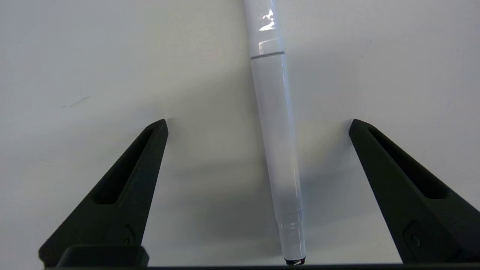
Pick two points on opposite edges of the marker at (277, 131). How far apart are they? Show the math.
True size ≈ 1.7 cm
Edge pixels: (262, 133), (294, 129)
Apparent size = √((294 − 262)² + (133 − 129)²) = 32 px
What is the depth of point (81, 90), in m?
0.130
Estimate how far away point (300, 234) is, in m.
0.136
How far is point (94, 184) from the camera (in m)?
0.144
